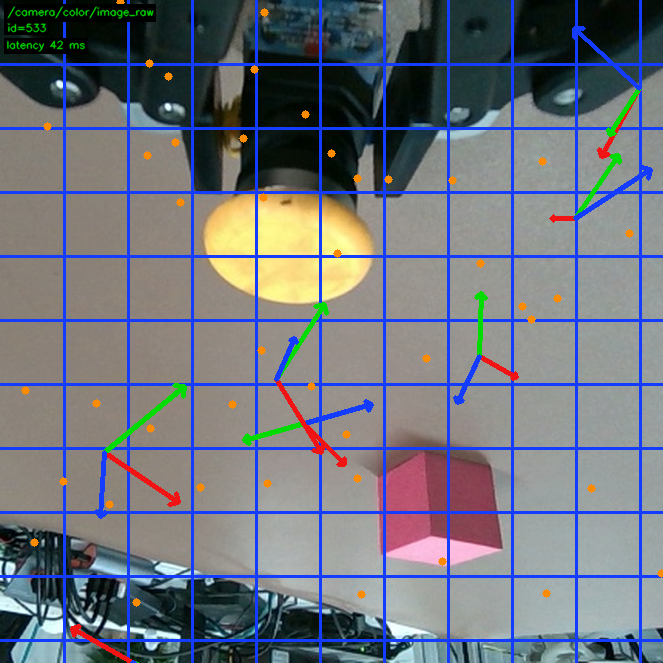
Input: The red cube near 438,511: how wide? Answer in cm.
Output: 8.1 cm.
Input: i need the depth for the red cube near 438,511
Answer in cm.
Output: 39.0 cm.
